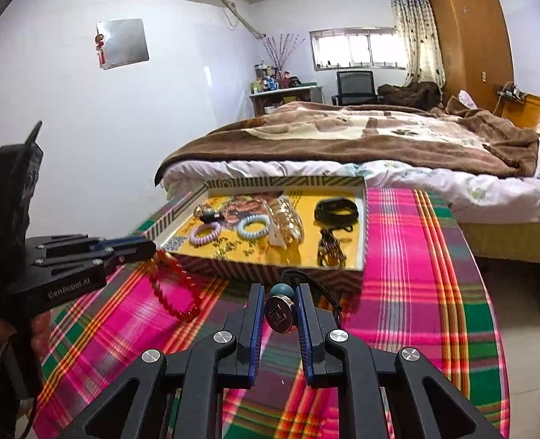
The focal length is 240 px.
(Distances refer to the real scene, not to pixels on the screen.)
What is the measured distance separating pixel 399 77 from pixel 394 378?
292.7 cm

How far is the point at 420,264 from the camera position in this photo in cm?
23.6

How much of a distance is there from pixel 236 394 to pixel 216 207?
1.138 ft

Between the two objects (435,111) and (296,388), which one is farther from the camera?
(435,111)

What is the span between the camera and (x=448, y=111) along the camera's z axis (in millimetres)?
1368

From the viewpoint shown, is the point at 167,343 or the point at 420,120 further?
the point at 420,120

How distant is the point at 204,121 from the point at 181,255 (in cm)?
193.2

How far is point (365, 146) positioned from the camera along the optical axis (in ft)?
2.58

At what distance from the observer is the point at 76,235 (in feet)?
0.56

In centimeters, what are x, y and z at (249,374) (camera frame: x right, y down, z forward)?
(-0.7, 5.0, 6.4)

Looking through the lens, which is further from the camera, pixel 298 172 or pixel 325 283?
pixel 298 172

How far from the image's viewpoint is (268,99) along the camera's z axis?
258.3 centimetres

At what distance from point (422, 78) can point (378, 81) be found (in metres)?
0.54

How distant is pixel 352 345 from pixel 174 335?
21.6 cm

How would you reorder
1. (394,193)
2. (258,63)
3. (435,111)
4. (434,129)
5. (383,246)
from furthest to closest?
(258,63) → (435,111) → (434,129) → (394,193) → (383,246)

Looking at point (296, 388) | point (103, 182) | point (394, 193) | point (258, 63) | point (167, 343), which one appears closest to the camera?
point (296, 388)

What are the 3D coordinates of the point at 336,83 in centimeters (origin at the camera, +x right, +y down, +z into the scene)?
(77.2, -162.4, 238.9)

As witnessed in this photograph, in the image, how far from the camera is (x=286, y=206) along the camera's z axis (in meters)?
0.30

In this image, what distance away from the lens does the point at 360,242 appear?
290mm

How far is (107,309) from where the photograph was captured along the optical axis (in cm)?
25.8

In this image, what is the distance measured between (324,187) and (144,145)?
57.40 inches

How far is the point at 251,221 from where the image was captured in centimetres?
37.1

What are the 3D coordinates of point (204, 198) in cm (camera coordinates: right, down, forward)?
(-14.0, -4.5, 48.8)
